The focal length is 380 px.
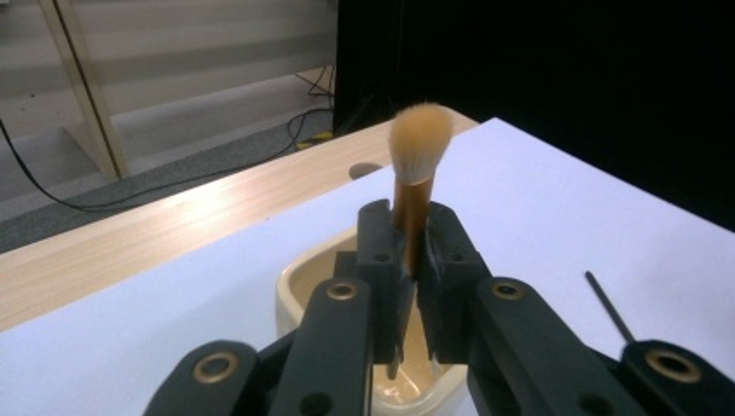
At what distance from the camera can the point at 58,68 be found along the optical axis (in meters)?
1.023

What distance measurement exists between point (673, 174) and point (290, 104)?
1555mm

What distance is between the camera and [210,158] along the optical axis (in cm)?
153.2

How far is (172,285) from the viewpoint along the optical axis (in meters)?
0.273

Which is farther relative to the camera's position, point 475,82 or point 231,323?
point 475,82

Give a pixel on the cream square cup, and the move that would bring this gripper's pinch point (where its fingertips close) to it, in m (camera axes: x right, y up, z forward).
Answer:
(299, 281), offset (-0.040, -0.026, 0.051)

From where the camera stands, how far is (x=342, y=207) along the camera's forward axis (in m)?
0.366

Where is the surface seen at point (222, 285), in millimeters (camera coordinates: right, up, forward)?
(-107, -58, 279)

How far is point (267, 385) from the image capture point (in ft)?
0.200

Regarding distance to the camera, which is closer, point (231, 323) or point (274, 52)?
point (231, 323)

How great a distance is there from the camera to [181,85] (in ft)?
4.265

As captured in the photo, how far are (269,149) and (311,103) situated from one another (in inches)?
18.24

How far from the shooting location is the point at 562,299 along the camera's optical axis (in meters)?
0.316

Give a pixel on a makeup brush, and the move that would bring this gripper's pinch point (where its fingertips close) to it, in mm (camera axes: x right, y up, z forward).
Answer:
(416, 163), offset (0, 16, -32)

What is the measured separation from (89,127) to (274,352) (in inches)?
55.28

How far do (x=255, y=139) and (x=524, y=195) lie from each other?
4.784 ft

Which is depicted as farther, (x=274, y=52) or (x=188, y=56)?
(x=274, y=52)

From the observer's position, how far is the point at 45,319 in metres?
0.240

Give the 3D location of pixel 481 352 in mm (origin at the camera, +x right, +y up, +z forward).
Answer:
(22, -28, 72)
